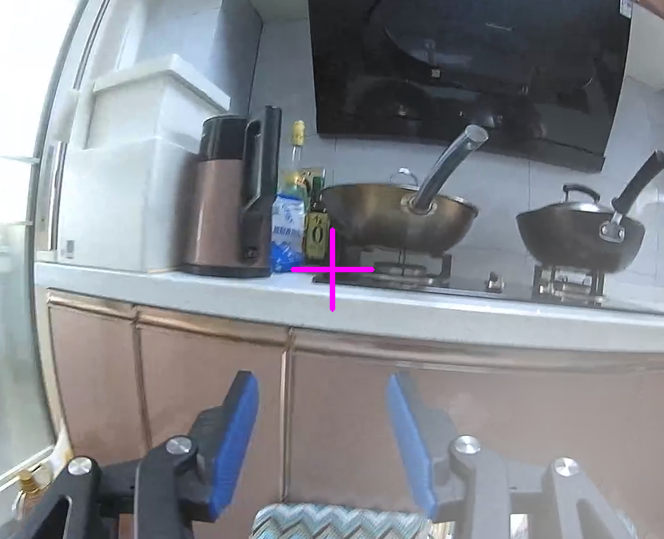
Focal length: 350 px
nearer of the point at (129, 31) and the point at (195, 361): the point at (195, 361)
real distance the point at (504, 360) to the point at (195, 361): 432 millimetres
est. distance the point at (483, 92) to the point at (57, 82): 1137 millimetres
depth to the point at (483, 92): 778 millimetres
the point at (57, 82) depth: 603 millimetres
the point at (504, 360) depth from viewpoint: 403 millimetres
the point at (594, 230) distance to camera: 507 millimetres
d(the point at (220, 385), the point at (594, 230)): 695 millimetres
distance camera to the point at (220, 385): 467 millimetres
